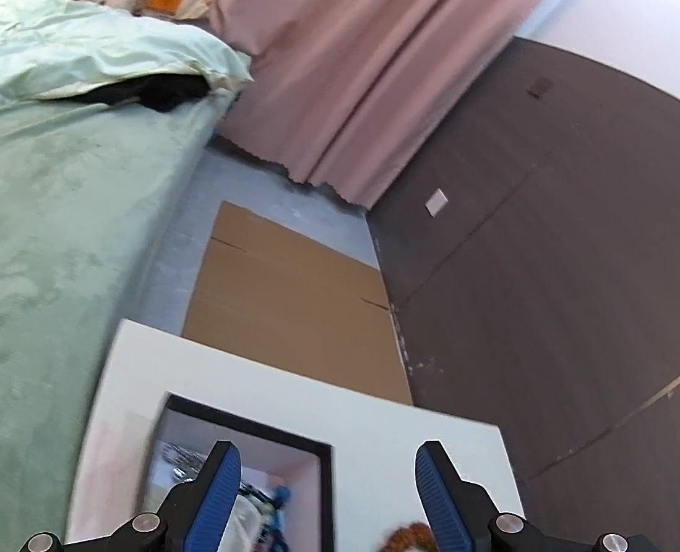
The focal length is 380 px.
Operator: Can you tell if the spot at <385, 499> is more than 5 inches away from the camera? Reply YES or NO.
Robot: YES
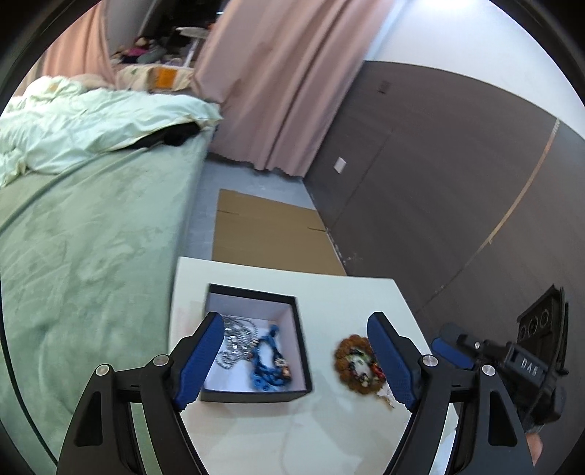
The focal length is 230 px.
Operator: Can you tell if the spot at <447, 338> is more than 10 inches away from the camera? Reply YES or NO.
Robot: NO
